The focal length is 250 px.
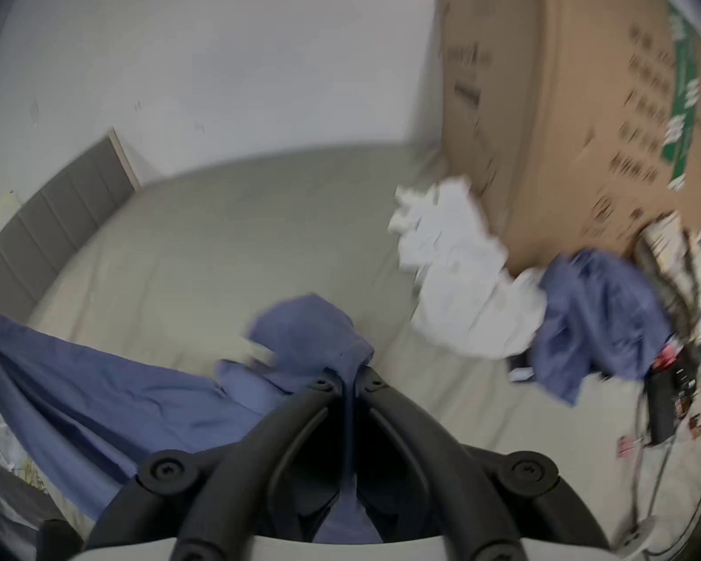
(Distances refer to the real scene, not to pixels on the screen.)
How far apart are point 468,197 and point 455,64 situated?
1.157 feet

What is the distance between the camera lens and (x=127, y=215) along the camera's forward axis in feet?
2.378

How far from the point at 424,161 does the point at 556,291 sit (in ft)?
1.716

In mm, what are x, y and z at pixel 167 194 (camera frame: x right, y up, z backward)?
(-693, 315, -752)

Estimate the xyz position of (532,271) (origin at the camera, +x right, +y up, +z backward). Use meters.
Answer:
(0.231, 0.008, -0.265)

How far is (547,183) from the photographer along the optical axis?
203mm

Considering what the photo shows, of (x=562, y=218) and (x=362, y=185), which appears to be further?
(x=362, y=185)

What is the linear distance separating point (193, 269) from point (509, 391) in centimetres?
51.8

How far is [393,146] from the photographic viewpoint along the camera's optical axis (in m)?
0.718

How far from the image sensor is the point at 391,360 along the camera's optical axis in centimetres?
26.4

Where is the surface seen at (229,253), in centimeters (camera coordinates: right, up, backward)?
(-22.3, 4.8, -42.8)

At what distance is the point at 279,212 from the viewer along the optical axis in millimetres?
501

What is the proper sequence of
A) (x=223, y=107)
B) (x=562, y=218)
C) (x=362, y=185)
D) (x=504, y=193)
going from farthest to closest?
1. (x=223, y=107)
2. (x=362, y=185)
3. (x=504, y=193)
4. (x=562, y=218)

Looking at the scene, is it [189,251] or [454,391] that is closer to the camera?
[454,391]

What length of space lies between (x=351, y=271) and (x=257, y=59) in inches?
30.91

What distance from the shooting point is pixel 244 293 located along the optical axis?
356mm

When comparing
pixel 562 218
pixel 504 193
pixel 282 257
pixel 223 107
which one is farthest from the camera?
pixel 223 107

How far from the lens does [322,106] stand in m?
0.681

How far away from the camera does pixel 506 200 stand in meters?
0.270

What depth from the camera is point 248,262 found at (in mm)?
404

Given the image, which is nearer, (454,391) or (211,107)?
(454,391)

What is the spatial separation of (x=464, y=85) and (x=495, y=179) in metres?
0.245

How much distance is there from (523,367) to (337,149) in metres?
0.773
